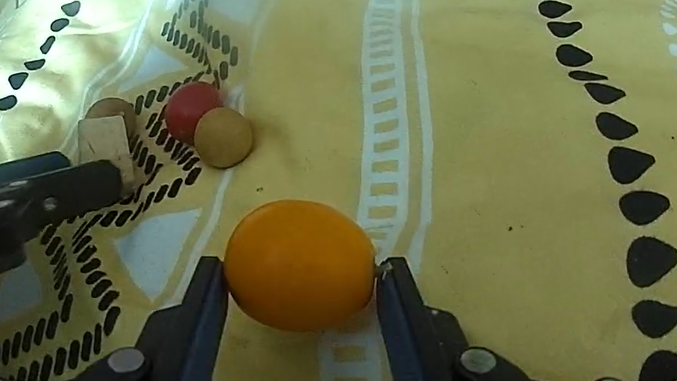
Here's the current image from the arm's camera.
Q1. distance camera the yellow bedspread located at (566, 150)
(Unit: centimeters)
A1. 13.5 centimeters

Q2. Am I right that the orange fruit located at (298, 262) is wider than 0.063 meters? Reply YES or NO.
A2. NO

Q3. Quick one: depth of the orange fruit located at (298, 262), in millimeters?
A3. 99 millimeters

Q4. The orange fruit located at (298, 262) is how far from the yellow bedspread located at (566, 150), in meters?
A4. 0.100 meters

